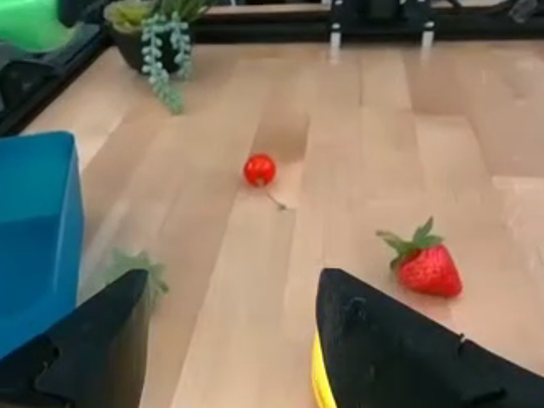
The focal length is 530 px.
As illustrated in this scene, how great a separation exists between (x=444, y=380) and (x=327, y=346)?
37 millimetres

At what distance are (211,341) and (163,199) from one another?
15.0cm

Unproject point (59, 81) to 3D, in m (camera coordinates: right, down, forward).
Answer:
(-0.248, -0.144, 0.591)

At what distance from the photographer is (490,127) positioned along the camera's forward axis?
0.494m

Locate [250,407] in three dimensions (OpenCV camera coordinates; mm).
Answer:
(-11, 99, 260)

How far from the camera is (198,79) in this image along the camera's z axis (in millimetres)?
608

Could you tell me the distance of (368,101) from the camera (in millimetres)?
547

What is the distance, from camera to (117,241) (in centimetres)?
36.9

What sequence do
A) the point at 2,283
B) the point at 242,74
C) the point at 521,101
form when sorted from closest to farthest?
the point at 2,283 → the point at 521,101 → the point at 242,74

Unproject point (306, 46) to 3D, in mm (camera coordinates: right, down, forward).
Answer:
(41, -197, 679)

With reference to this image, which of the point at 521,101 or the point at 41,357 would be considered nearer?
the point at 41,357

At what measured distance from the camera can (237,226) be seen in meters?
0.381

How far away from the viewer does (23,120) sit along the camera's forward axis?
52.2 centimetres

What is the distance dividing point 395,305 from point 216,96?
50.1cm

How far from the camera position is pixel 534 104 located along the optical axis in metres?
0.527

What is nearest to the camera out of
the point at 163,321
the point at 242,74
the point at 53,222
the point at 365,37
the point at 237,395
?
the point at 237,395

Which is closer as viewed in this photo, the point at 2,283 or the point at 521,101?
the point at 2,283

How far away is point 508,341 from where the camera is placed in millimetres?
299

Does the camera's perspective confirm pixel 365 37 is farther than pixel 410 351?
Yes

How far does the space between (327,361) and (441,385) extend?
0.124 ft

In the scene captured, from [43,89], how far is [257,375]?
1.435 ft

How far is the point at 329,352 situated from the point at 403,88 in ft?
1.660

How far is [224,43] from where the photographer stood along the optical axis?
27.79 inches
